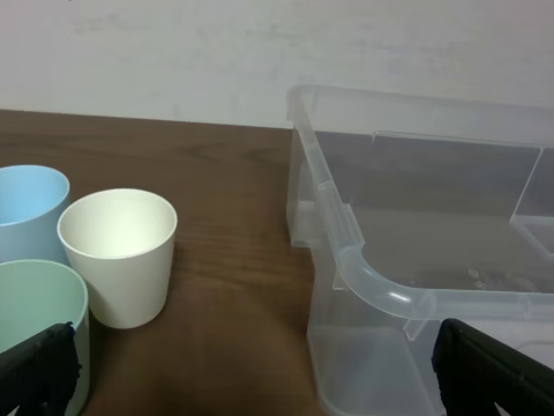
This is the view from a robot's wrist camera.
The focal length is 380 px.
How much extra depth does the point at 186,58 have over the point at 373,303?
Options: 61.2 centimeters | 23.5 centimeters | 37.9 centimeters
37.9 centimeters

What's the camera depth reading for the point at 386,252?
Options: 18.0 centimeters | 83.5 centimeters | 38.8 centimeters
38.8 centimeters

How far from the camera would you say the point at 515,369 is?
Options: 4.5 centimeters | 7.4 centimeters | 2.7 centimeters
7.4 centimeters

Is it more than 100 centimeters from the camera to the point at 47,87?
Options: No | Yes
No

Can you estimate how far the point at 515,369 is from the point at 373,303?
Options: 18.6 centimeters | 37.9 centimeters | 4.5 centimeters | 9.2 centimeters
9.2 centimeters

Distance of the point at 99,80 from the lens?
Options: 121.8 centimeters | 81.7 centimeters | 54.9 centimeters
54.9 centimeters

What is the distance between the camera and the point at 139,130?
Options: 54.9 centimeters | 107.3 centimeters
54.9 centimeters

